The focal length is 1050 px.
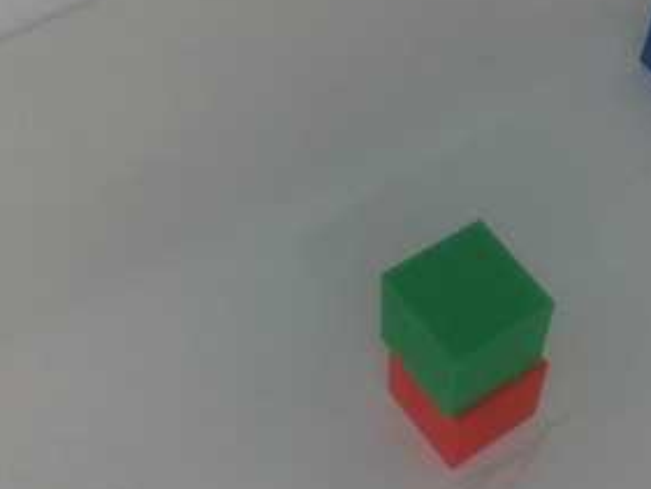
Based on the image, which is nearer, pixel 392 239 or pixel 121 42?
pixel 392 239

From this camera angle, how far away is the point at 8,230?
1.930 ft

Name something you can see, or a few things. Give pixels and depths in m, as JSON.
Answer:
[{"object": "stacked green cube", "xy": [469, 307], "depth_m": 0.401}]

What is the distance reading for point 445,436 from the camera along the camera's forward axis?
0.453 metres

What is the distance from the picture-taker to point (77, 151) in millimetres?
626

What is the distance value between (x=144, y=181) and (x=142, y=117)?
52mm

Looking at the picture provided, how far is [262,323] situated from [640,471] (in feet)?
0.662

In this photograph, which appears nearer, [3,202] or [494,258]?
[494,258]

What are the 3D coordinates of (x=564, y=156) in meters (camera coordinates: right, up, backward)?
(0.140, 0.052, -0.611)

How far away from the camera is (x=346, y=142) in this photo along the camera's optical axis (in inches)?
24.72

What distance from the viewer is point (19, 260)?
0.575 metres

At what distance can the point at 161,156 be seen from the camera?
62.3cm

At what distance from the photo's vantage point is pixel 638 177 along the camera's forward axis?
0.594 metres

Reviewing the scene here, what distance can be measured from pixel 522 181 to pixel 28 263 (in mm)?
274

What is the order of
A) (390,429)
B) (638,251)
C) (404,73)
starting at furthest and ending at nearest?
(404,73)
(638,251)
(390,429)

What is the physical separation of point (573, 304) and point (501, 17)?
9.20 inches

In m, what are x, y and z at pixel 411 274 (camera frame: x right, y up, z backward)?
(0.033, -0.012, -0.410)

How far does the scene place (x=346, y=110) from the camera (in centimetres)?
64.4
